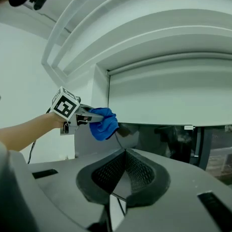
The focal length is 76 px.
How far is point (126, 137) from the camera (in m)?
0.269
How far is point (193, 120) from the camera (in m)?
0.445
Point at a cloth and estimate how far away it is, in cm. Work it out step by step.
Position in the image: (103, 124)
Endpoints: (99, 108), (107, 139)
Size in the image = sqrt((107 - 99)^2 + (139 - 108)^2) = 32 px
Actual size: about 13.0 cm
Depth = focal length * actual size / size in the image = 76 * 13.0 / 32 = 30.9 cm
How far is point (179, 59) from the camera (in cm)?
50.6
